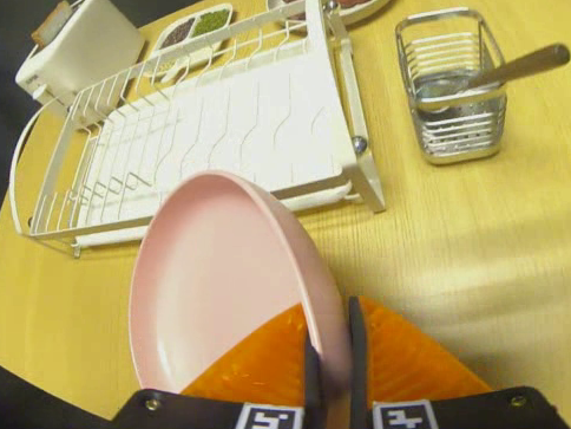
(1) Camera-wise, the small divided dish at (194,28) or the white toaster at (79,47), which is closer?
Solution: The white toaster.
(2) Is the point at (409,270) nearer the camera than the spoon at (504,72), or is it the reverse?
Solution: The spoon at (504,72).
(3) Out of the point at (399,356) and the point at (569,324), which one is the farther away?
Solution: The point at (569,324).
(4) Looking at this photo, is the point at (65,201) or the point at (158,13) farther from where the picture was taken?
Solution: The point at (158,13).
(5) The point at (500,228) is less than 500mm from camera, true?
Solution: Yes.
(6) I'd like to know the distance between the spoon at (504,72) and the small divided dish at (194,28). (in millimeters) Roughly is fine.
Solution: 517mm.
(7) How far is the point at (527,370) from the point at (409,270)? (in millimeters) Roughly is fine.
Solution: 120mm.
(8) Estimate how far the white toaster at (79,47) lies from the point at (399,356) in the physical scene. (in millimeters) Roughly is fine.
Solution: 596mm.
